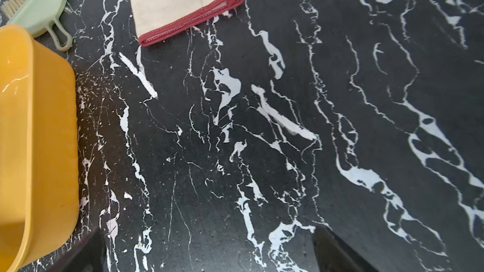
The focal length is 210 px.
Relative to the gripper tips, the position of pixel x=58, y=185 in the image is higher.
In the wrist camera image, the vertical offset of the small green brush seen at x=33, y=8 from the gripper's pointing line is 3.2 in up.
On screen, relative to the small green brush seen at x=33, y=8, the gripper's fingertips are lower.
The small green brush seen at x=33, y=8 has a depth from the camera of 12.8 in.
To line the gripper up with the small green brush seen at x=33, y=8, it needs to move 10.8 in left.
